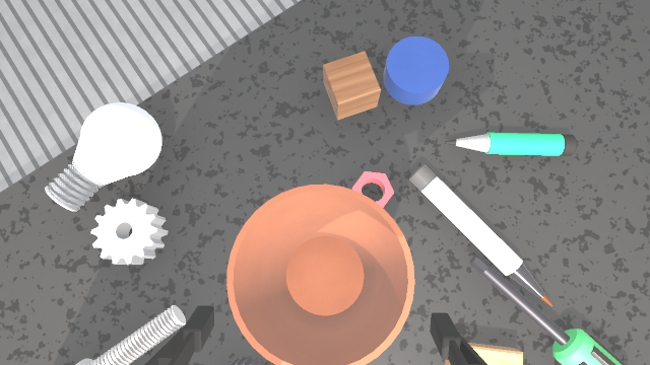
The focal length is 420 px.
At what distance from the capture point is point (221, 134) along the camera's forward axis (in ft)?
1.06

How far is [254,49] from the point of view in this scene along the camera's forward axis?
33.7 cm

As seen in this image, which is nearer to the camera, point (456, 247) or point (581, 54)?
point (456, 247)

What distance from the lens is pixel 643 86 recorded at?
323 mm

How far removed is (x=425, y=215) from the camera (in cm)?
30.6

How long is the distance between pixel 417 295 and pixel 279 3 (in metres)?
1.17

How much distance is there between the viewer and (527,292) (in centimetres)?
29.3

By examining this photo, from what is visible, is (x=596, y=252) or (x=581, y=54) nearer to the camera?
(x=596, y=252)

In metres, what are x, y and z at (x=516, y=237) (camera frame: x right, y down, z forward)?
(0.137, 0.039, 0.301)

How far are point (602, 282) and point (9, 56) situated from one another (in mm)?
1540

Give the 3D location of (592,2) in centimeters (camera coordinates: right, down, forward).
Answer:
(21.5, -14.5, 33.9)

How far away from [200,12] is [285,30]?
3.475ft

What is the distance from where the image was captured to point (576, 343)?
0.860ft

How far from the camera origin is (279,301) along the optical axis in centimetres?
25.9

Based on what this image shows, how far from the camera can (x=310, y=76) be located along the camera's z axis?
1.084 ft

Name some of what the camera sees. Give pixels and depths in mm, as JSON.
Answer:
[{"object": "screwdriver", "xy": [565, 343], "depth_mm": 269}, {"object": "gear", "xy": [120, 230], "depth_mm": 295}, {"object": "marker", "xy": [475, 229], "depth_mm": 287}, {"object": "nut", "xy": [378, 180], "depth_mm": 301}, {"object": "block", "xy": [351, 85], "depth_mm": 294}, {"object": "cup", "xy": [320, 278], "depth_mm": 294}]

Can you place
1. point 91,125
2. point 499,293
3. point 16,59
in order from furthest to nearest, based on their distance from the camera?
point 16,59 > point 499,293 > point 91,125

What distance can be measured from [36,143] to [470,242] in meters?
1.28
